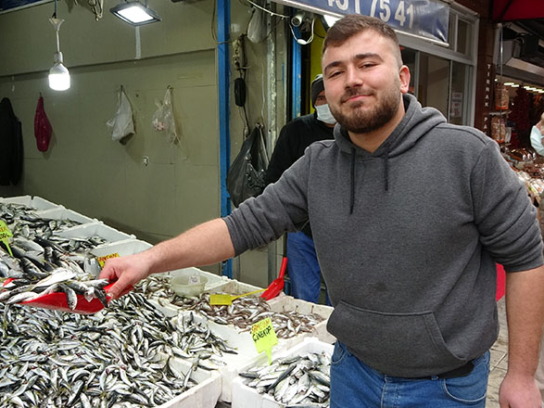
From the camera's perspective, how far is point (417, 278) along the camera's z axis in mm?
1671

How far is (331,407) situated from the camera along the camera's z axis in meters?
2.04

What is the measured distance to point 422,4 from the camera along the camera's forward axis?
4.60 meters

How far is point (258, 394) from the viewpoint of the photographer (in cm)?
256

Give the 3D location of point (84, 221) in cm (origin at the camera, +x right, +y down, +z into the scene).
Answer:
(-217, 20, 570)

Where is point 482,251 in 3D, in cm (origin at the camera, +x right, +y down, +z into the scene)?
(71, 16, 177)

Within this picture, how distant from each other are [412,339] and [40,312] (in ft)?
8.22

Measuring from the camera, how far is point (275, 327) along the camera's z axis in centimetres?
348

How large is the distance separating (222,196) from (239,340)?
2883 mm

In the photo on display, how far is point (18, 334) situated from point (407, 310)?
2.39m

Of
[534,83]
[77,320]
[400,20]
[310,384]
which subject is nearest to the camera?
[310,384]

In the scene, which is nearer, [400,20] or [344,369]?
[344,369]

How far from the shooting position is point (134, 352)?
2.96 m

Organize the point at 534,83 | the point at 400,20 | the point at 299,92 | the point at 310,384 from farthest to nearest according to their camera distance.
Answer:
the point at 534,83 > the point at 299,92 > the point at 400,20 > the point at 310,384

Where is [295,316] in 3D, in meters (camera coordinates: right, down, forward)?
(0.17, 0.83, 3.74)

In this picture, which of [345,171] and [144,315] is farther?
[144,315]

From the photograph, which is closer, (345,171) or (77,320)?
(345,171)

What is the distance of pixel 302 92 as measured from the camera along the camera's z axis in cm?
553

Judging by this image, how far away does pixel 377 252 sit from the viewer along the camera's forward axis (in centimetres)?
170

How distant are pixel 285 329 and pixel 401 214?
198 cm

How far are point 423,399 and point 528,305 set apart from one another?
47 centimetres

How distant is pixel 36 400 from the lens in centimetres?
245

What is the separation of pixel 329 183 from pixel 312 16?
361 cm
